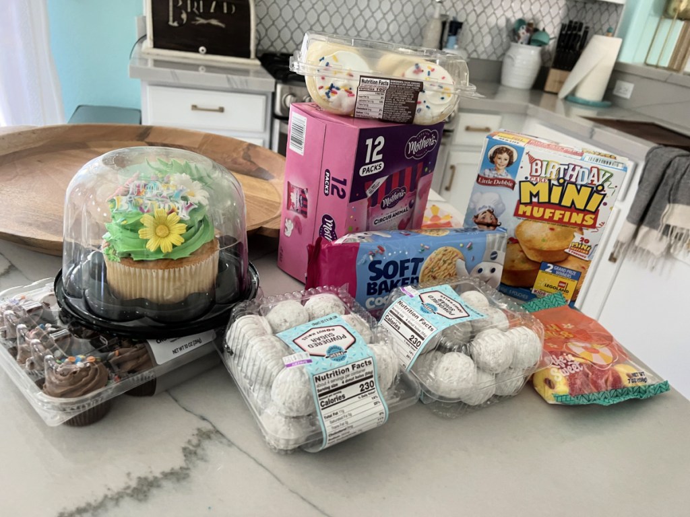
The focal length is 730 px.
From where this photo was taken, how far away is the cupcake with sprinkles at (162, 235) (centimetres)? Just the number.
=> 58.5
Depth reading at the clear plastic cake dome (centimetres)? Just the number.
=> 58.1
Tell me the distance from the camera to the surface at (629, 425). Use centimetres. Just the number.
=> 61.3
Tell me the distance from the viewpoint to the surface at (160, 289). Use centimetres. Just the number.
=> 59.6
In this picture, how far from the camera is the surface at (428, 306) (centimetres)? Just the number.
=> 61.5
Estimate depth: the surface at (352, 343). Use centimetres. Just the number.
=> 55.8
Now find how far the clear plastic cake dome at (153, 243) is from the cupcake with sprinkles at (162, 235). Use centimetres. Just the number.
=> 1.0
